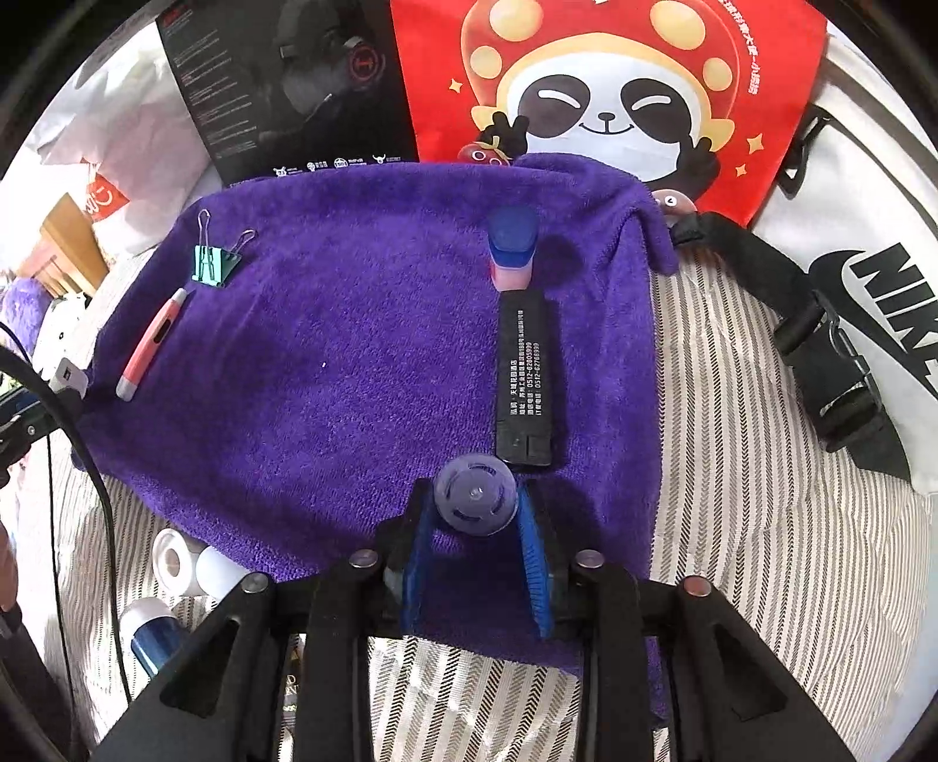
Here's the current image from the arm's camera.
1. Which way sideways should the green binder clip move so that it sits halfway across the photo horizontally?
right
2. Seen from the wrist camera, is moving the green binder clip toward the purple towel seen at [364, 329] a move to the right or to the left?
right
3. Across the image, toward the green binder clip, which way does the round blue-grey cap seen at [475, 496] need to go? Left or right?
left
